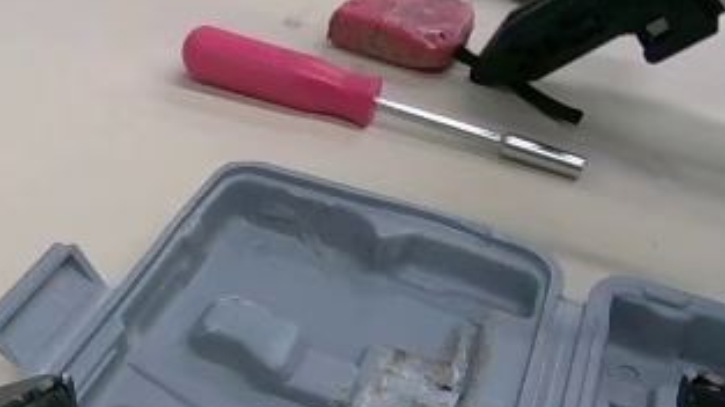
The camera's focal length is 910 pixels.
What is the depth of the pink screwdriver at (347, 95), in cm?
37.8
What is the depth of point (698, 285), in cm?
32.3
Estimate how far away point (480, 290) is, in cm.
29.5
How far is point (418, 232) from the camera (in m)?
0.296
